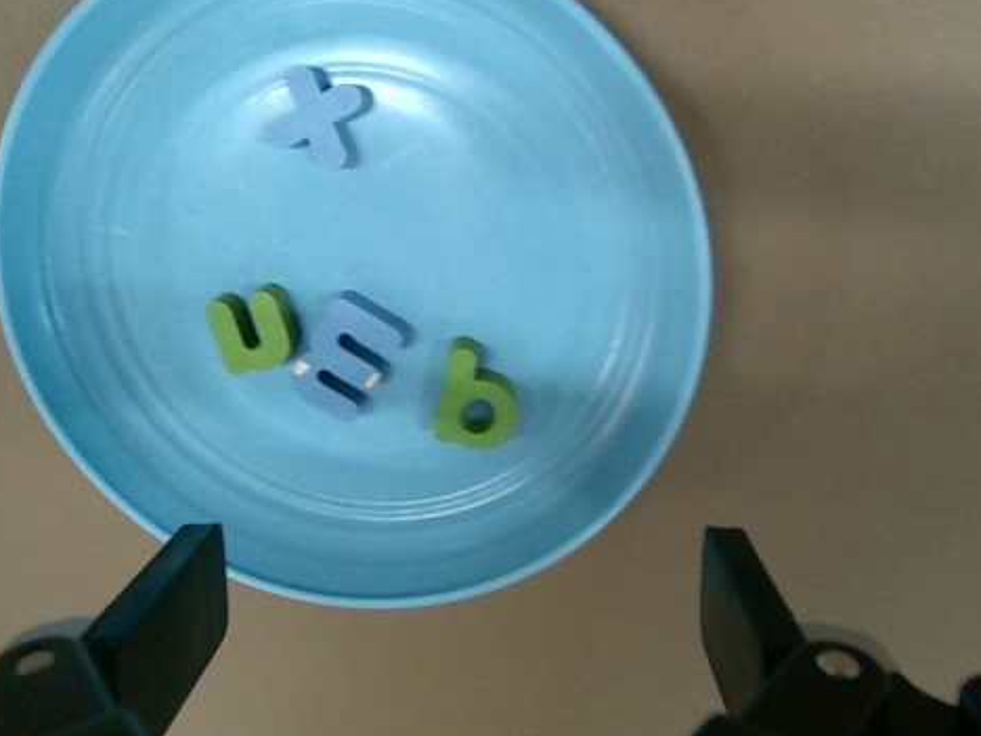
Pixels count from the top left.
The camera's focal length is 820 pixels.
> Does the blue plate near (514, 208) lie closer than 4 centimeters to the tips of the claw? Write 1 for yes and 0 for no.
0
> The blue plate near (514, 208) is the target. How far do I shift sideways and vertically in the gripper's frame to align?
right: 1.0 centimeters and up: 7.2 centimeters
